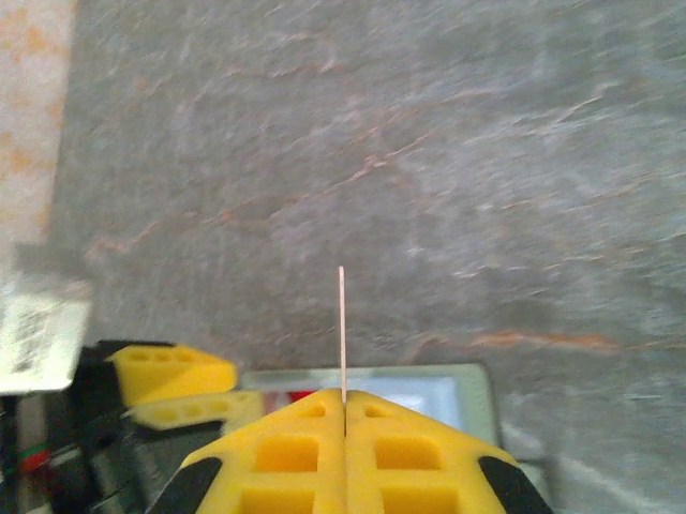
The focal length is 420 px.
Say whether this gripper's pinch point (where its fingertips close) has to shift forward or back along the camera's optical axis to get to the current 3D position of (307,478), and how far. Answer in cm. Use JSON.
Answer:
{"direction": "back", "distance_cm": 3.4}

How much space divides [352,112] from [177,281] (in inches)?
7.73

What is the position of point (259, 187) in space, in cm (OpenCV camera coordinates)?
(-5.7, -4.3, 27.2)

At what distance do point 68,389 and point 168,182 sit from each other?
205 millimetres

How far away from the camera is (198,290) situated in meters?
0.311

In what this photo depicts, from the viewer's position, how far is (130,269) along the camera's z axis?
1.235 feet

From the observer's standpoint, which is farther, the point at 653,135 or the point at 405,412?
the point at 653,135

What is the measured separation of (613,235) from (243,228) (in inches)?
8.31

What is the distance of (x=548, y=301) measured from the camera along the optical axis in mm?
167

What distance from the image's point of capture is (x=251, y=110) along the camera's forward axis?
0.279m

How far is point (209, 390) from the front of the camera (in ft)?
0.751

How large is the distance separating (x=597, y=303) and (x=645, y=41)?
9.7 cm

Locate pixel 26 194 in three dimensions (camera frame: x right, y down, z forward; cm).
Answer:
(-40.3, -7.4, 52.1)

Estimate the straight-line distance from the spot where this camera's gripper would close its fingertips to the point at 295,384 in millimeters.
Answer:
165

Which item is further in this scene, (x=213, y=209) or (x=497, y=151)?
(x=213, y=209)

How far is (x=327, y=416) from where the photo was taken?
0.078 m

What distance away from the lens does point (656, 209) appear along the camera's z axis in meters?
0.147

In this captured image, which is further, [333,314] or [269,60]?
[269,60]

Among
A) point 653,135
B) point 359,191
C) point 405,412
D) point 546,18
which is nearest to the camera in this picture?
point 405,412

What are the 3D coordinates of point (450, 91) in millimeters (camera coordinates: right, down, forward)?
(48, -75, 194)

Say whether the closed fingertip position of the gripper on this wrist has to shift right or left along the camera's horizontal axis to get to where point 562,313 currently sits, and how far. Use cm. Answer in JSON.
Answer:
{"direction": "right", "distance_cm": 8.4}

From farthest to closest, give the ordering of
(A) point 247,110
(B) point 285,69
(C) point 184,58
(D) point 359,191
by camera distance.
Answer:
(C) point 184,58, (A) point 247,110, (B) point 285,69, (D) point 359,191

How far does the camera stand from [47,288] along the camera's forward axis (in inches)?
5.29

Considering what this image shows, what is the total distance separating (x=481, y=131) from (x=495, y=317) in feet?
0.269

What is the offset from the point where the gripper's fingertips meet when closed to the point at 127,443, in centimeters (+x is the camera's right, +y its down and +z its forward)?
(-8.1, 3.5, 5.9)

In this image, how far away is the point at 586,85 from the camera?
16.0cm

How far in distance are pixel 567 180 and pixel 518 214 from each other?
0.023m
